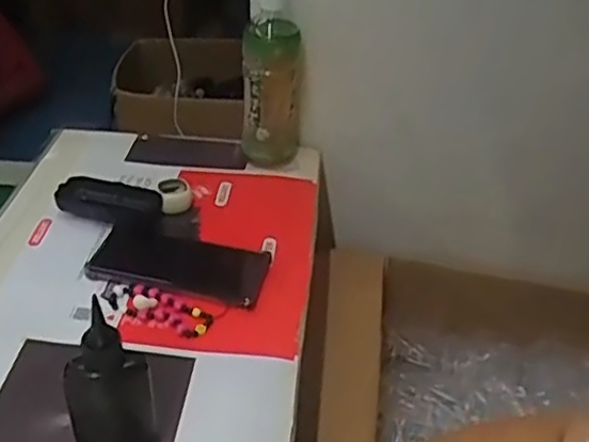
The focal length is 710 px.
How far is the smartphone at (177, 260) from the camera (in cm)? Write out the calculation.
Opposite edges: (98, 247), (264, 279)
True size across the line of sight: about 16.2 cm
Size in pixels = sqrt((264 - 98)^2 + (279 - 247)^2) = 169 px
Depth = focal length * true size / size in pixels = 710 * 16.2 / 169 = 68.1 cm
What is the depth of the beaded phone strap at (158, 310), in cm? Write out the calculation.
Opposite edges: (102, 292), (212, 324)
True size across the line of sight: about 10.2 cm
Size in pixels = sqrt((212 - 102)^2 + (324 - 292)^2) = 115 px
Depth = focal length * true size / size in pixels = 710 * 10.2 / 115 = 63.0 cm
